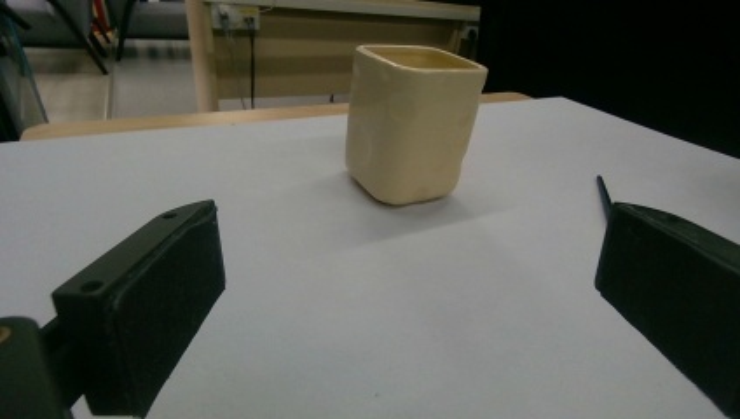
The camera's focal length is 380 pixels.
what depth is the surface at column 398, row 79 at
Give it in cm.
About 25.4 cm.
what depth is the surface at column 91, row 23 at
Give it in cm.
About 299.4 cm.
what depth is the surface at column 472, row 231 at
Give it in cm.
About 29.9 cm.
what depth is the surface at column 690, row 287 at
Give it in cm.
About 7.0 cm.
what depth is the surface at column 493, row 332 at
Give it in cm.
About 21.6 cm.
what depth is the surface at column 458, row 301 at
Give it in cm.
About 23.4 cm.
